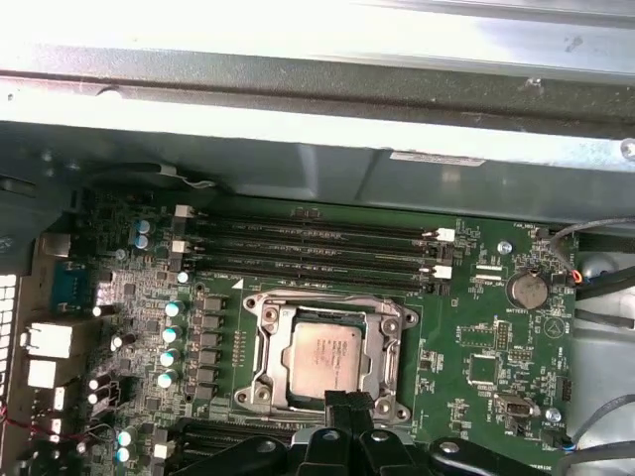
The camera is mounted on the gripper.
| depth to the surface at (84, 276) | 24 cm |
| distance camera to the surface at (308, 301) | 23 cm |
| farther one between the silvery-grey square cpu at pixel (325, 357) and the surface at (324, 439) | the silvery-grey square cpu at pixel (325, 357) |
| nearer of the surface at (575, 195) and the surface at (32, 305) | the surface at (575, 195) |
